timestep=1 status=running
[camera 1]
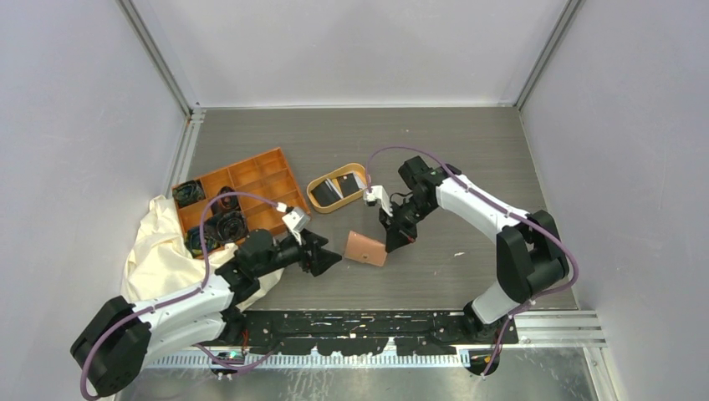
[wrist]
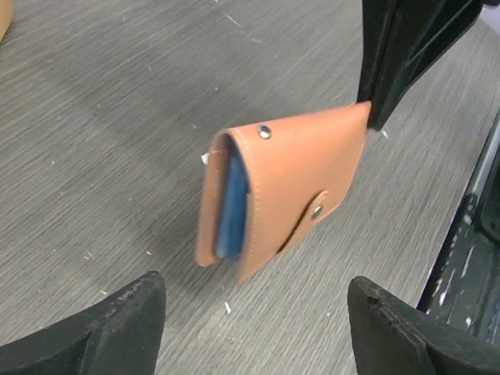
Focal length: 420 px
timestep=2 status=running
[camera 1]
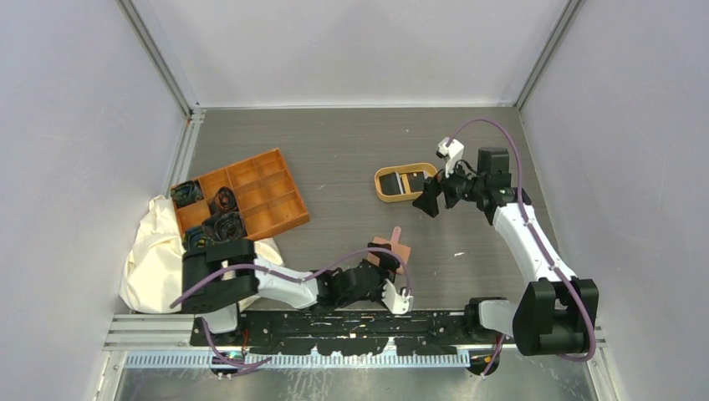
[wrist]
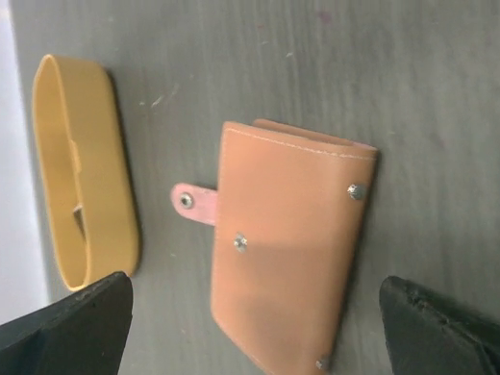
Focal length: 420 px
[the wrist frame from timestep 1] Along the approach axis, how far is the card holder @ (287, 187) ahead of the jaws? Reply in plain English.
Around 5.1 centimeters to go.
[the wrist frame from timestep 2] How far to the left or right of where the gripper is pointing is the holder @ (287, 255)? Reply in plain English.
Something like 1.3 centimeters right.
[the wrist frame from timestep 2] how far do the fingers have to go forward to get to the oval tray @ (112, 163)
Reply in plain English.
16.2 centimeters along the approach axis.
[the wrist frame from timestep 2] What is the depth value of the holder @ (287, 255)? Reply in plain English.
Close to 16.7 centimeters.
